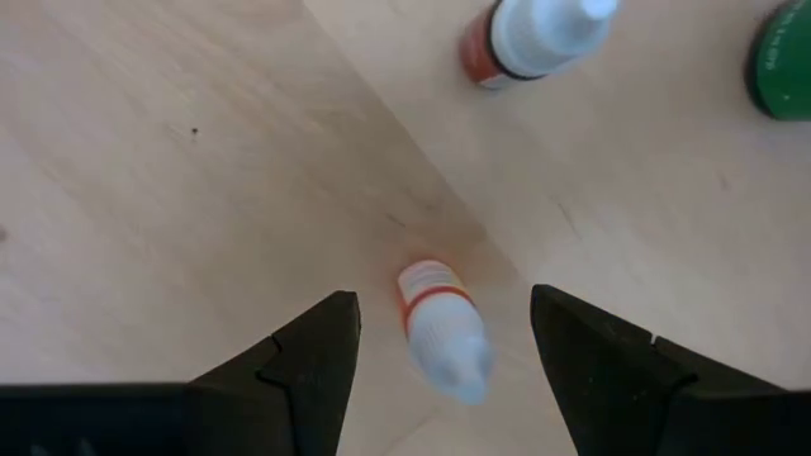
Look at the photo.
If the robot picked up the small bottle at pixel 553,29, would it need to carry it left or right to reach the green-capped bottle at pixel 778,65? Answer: right
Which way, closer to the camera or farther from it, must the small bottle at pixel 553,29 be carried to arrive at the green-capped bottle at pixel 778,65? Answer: farther
